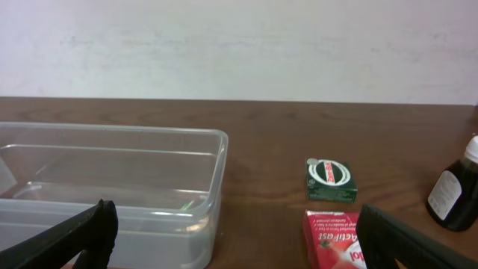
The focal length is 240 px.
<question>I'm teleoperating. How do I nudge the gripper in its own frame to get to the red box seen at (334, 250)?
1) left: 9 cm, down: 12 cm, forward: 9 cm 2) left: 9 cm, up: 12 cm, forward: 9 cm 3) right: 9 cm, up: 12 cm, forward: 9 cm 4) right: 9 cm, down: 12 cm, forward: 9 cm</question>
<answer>4</answer>
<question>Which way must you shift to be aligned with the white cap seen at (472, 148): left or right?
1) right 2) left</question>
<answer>1</answer>
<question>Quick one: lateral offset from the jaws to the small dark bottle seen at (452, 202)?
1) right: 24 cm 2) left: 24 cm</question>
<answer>1</answer>
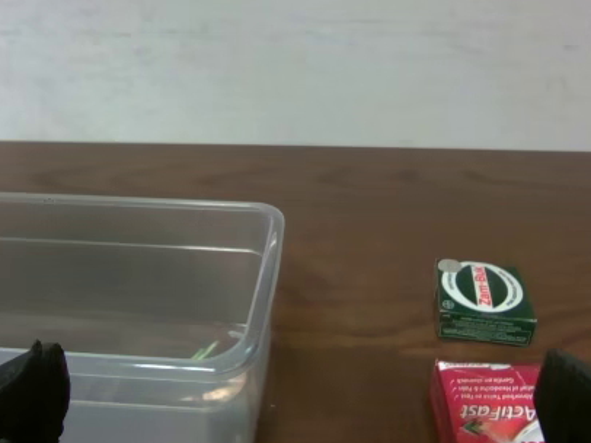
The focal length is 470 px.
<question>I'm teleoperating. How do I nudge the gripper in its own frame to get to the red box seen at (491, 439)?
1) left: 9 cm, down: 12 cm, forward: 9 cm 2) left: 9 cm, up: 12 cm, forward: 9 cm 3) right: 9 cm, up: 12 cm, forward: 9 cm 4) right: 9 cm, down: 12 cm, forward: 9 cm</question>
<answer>4</answer>
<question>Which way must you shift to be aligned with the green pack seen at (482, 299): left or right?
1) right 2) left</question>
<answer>1</answer>
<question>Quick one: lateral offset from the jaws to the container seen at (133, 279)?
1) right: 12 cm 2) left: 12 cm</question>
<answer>2</answer>
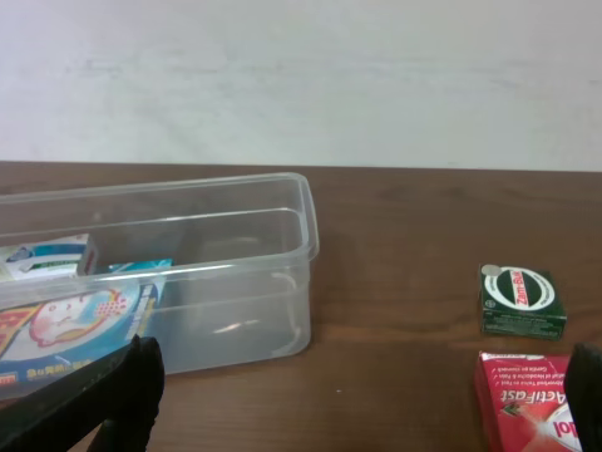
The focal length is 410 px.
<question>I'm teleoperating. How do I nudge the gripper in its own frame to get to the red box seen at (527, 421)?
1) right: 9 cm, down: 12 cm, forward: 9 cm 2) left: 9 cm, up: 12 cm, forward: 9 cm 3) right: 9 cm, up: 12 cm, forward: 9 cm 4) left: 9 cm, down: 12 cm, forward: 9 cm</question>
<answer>1</answer>
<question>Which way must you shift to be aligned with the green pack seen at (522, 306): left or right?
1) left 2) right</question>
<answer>2</answer>
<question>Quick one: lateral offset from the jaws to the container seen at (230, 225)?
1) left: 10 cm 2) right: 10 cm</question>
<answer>1</answer>
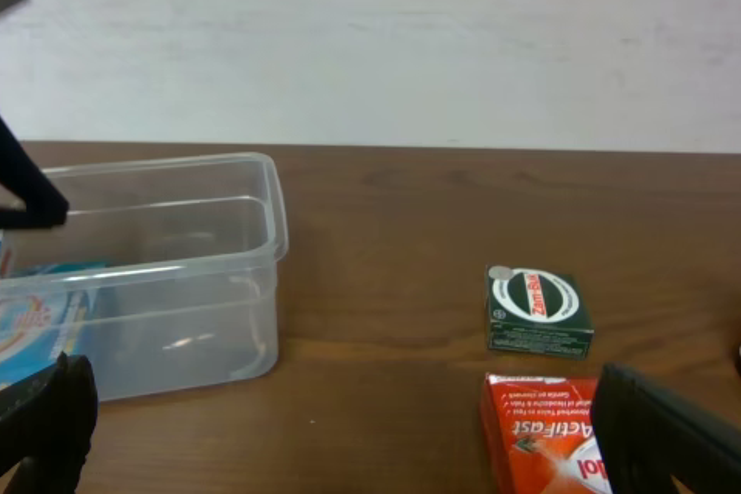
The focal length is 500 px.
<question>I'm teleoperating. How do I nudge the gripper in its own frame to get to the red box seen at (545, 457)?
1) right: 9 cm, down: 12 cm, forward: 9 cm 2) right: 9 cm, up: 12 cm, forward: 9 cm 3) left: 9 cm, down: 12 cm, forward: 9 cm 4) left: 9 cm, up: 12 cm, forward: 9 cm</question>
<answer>1</answer>
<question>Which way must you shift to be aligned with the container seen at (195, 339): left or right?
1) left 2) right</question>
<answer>1</answer>
